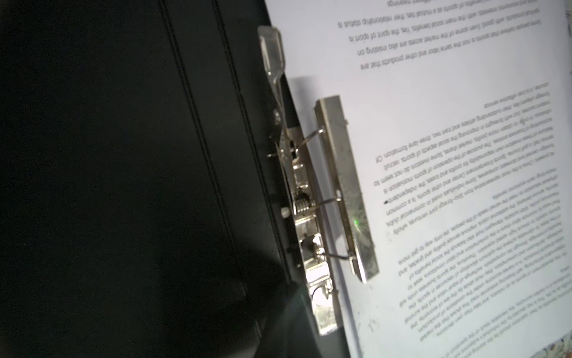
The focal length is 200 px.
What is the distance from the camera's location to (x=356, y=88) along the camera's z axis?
0.339 feet

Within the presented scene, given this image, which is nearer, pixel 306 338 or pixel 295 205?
pixel 306 338

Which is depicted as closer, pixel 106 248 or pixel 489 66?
pixel 106 248

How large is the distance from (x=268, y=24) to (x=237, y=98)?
0.114 ft

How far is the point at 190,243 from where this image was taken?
0.086m

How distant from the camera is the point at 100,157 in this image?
0.076 metres

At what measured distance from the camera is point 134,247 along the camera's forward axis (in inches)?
3.17

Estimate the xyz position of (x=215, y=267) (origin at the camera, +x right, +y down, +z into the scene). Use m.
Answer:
(-0.031, 0.037, 0.090)

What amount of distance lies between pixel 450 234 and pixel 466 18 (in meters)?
0.123

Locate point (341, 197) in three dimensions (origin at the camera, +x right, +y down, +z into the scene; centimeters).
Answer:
(2.3, 0.7, 8.2)

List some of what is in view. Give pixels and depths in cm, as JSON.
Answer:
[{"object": "metal spine clip", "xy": [343, 186], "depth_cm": 8.0}]

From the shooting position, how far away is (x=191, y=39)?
0.082m

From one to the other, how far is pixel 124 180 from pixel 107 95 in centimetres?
3.0

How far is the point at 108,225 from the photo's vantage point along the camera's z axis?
0.255 feet

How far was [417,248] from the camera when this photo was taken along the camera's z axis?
0.119 m

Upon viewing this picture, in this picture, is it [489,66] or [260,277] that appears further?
[489,66]

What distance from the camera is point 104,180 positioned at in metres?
0.077

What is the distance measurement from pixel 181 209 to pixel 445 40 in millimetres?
167
